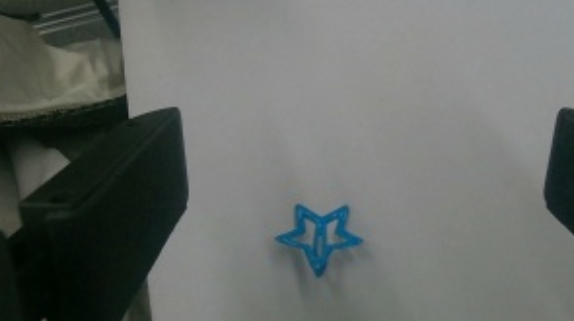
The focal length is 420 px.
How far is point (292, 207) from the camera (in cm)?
16.9
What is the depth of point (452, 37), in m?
0.219
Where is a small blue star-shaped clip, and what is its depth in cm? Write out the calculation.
Position in the image: (320, 249)
Edges: (303, 251), (345, 205)
Size in pixels = sqrt((345 - 303)^2 + (251 - 205)^2) = 62 px
Actual size ≈ 2.4 cm
Depth = focal length * actual size / size in pixels = 420 * 2.4 / 62 = 16.3 cm
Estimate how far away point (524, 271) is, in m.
0.151
